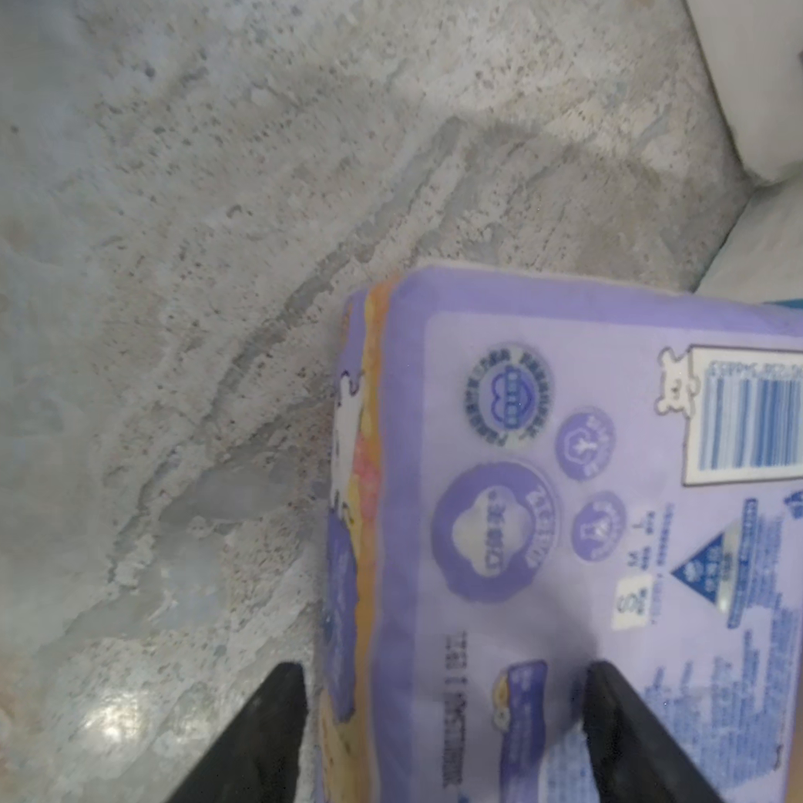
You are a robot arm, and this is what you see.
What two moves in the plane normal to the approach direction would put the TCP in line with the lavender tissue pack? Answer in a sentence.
I'd say 2.1 cm to the right and 4.4 cm up.

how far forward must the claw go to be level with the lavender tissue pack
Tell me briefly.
Around 0.9 cm to go.

